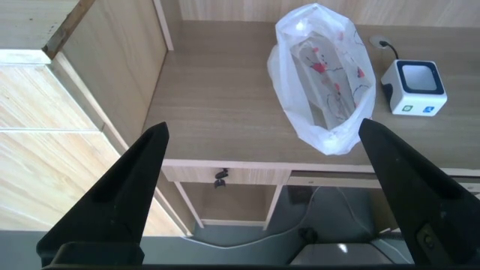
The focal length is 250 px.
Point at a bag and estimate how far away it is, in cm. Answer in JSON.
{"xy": [320, 70], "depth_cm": 60.1}
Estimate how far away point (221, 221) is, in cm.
103.4
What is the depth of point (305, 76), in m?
0.582
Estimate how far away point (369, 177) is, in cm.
56.5
